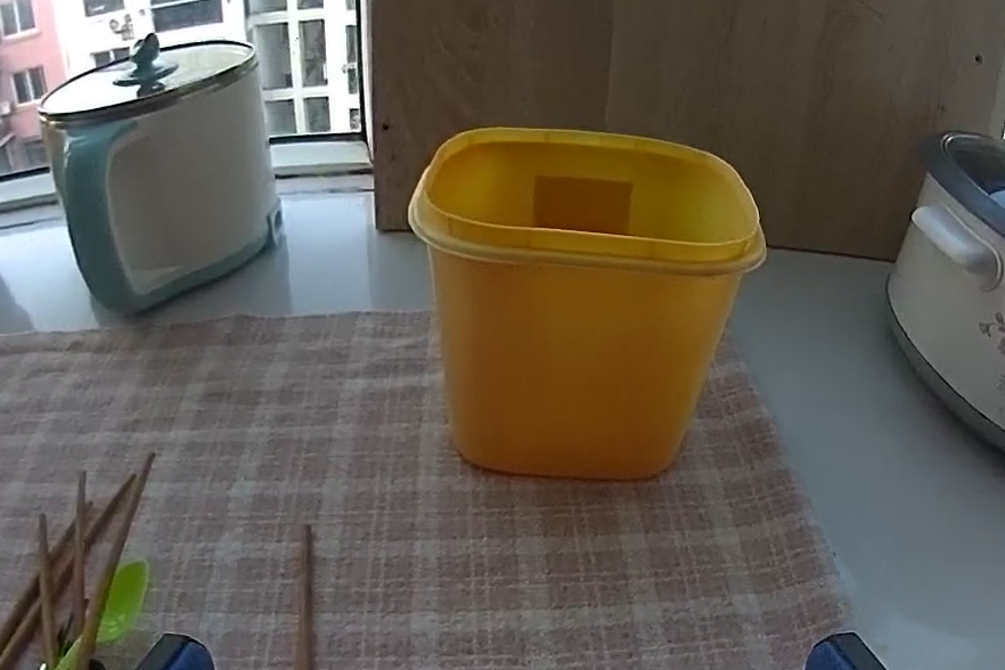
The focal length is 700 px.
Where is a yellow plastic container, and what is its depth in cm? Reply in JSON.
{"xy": [590, 261], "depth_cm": 24.9}
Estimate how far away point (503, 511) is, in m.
0.338
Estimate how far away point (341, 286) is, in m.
0.474
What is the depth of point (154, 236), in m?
0.412
